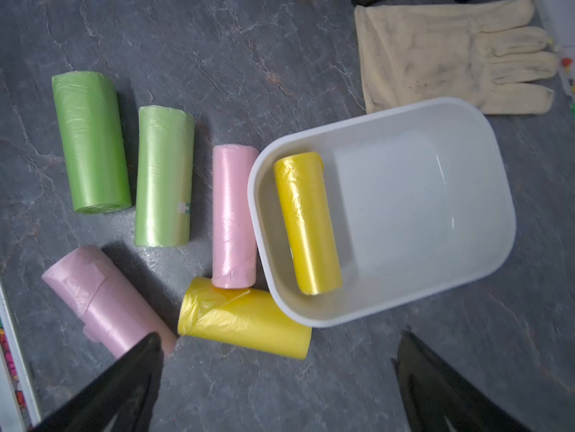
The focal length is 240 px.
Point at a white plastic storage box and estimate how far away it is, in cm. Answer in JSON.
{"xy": [418, 195], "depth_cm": 28.5}
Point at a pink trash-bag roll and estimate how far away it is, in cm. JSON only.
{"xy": [86, 279], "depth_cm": 22.0}
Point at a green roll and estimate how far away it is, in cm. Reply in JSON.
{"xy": [86, 101], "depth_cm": 22.9}
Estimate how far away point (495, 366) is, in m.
0.290
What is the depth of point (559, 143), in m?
0.302
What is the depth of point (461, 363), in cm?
28.7
